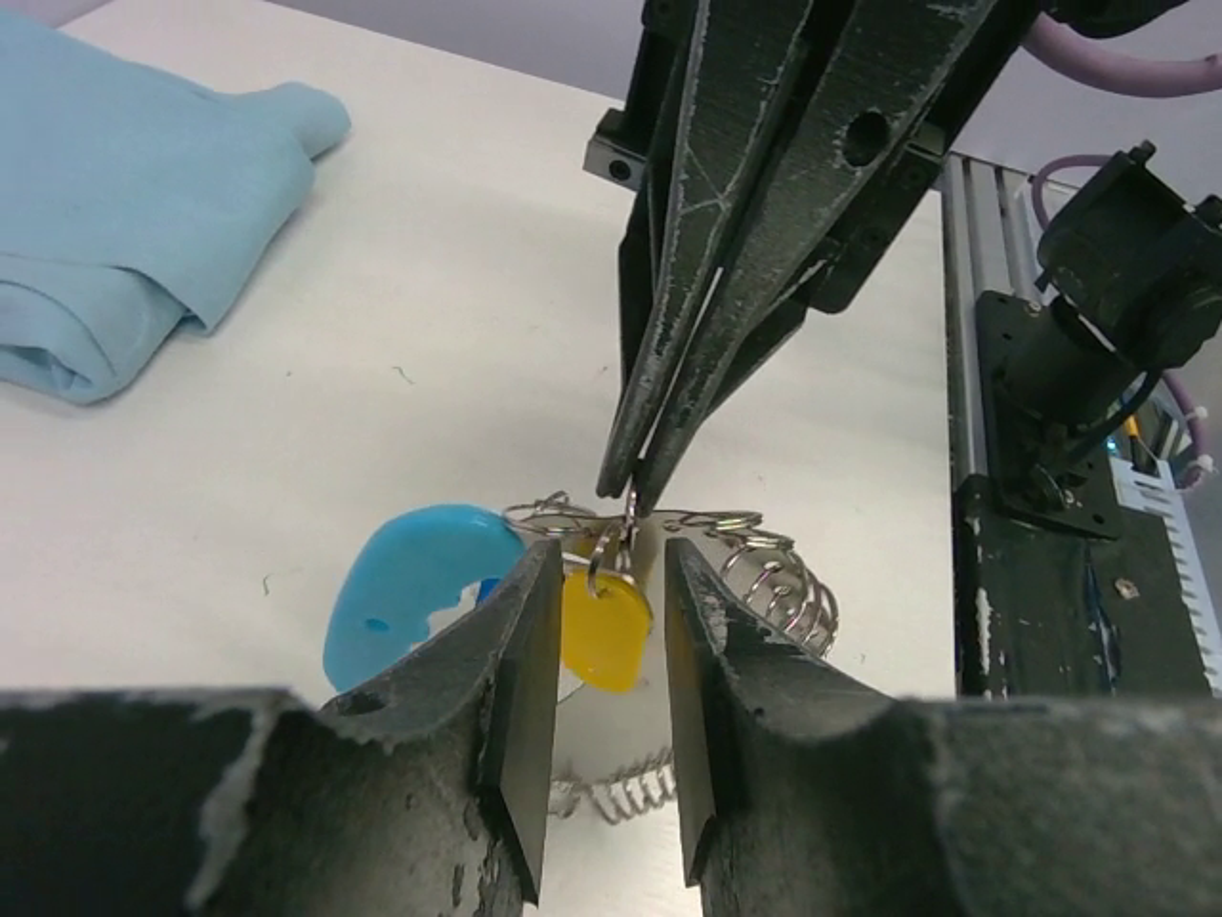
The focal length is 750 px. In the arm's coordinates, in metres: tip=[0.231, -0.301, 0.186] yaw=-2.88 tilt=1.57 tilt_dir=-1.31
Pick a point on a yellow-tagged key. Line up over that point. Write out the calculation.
Yellow-tagged key: at (604, 631)
Spot straight below the gripper: (602, 597)
Gap right in the picture ≈ 0.001 m
Gap up in the picture ≈ -0.003 m
Picture right, in the arm's axes = (cos(yaw), sin(yaw)) = (cos(-2.88), sin(-2.88)) = (-0.966, -0.259)
Picture up, in the arm's axes = (-sin(yaw), cos(yaw)) = (0.259, -0.966)
Move = gap right * picture right + gap up * picture up = 0.001 * (-0.966, -0.259) + (-0.003) * (0.259, -0.966) = (-0.002, 0.003) m
Goal = tip + move = (0.231, -0.301) + (-0.002, 0.003) = (0.229, -0.298) m
Distance to move = sqrt((-0.002)^2 + 0.003^2) = 0.004 m
Lined up before the move (within 0.02 m)? 0.004 < 0.02, so yes
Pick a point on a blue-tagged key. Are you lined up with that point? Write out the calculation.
Blue-tagged key: at (413, 572)
Spot straight below the gripper: (602, 597)
Gap right in the picture ≈ -0.044 m
Gap up in the picture ≈ 0.012 m
Picture right, in the arm's axes = (cos(yaw), sin(yaw)) = (cos(-2.88), sin(-2.88)) = (-0.966, -0.259)
Picture up, in the arm's axes = (-sin(yaw), cos(yaw)) = (0.259, -0.966)
Move = gap right * picture right + gap up * picture up = -0.044 * (-0.966, -0.259) + 0.012 * (0.259, -0.966) = (0.046, 0.000) m
Goal = tip + move = (0.231, -0.301) + (0.046, 0.000) = (0.277, -0.301) m
Distance to move = sqrt(0.046^2 + 0.000^2) = 0.046 m
Lined up (within 0.02 m)? 0.046 >= 0.02, so no
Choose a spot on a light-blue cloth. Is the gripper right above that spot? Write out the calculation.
Light-blue cloth: at (149, 182)
Spot straight below the gripper: (602, 597)
Gap right in the picture ≈ -0.242 m
Gap up in the picture ≈ 0.295 m
Picture right, in the arm's axes = (cos(yaw), sin(yaw)) = (cos(-2.88), sin(-2.88)) = (-0.966, -0.259)
Picture up, in the arm's axes = (-sin(yaw), cos(yaw)) = (0.259, -0.966)
Move = gap right * picture right + gap up * picture up = -0.242 * (-0.966, -0.259) + 0.295 * (0.259, -0.966) = (0.310, -0.222) m
Goal = tip + move = (0.231, -0.301) + (0.310, -0.222) = (0.541, -0.523) m
Distance to move = sqrt(0.310^2 + (-0.222)^2) = 0.381 m
Lined up (within 0.02 m)? 0.381 >= 0.02, so no
